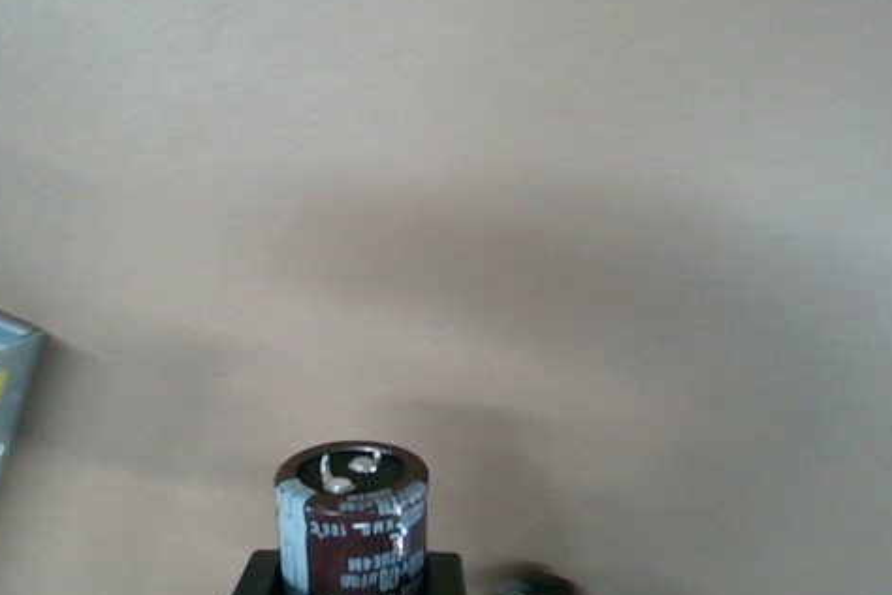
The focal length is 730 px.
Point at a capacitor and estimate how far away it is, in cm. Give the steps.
Location: (352, 577)
Endpoints: (283, 576), (424, 576)
Size in the image = 424 - 283 = 141 px
Real size ≈ 2.8 cm
Distance from the camera = focal length · real size / size in the image = 730 · 2.8 / 141 = 14.5 cm
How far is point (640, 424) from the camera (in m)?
0.22
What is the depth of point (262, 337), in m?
0.22
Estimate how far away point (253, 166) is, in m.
0.20
